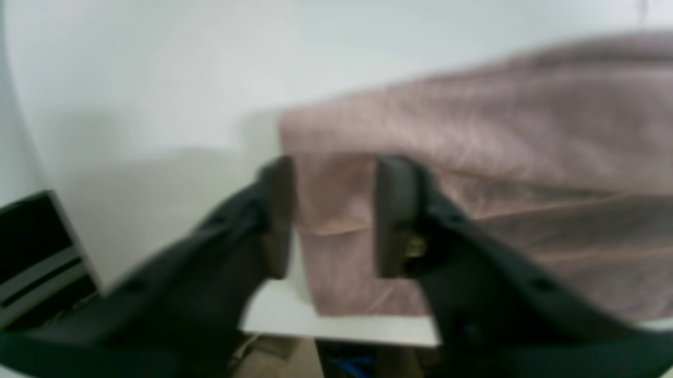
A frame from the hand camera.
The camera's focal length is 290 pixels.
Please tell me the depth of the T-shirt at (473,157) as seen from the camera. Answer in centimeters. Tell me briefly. Seen from the camera, the T-shirt at (473,157) lies at a depth of 13.6 cm.
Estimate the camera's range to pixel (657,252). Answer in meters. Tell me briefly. Pixel (657,252) lies at roughly 0.134 m from the camera.
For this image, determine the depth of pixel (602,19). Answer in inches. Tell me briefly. From the viewpoint of this photo, pixel (602,19) is 4.5 in away.
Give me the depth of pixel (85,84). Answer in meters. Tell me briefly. The range from the camera to pixel (85,84) is 0.217 m.
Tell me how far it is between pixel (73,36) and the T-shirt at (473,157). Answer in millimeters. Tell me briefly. As the crow flies, pixel (73,36) to the T-shirt at (473,157) is 287 mm.
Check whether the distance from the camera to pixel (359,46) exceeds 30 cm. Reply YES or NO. NO
